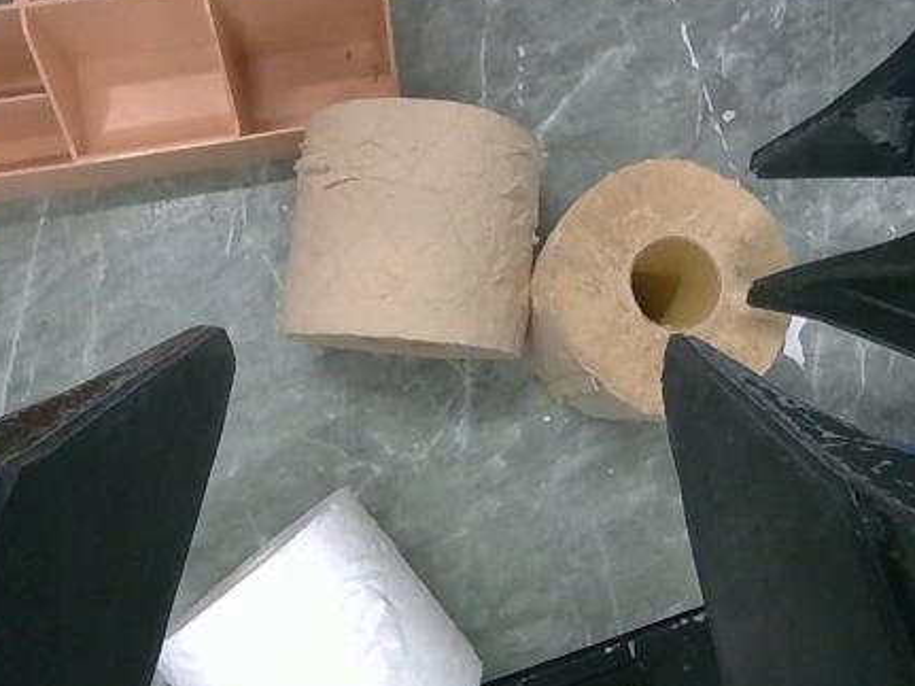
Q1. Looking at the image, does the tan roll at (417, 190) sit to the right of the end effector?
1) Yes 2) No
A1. 2

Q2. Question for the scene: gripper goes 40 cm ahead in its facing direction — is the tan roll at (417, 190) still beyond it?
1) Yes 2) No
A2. 2

